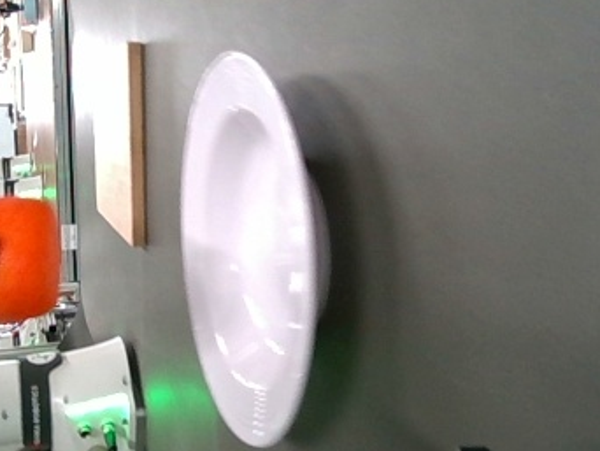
**Figure out whether the spot at pixel (276, 134) or the plate near (255, 272) is nearer the camera.**
The spot at pixel (276, 134).

**Point to the orange, then give the depth in mm.**
(6, 258), 464 mm

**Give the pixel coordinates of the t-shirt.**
Can't see any t-shirt.

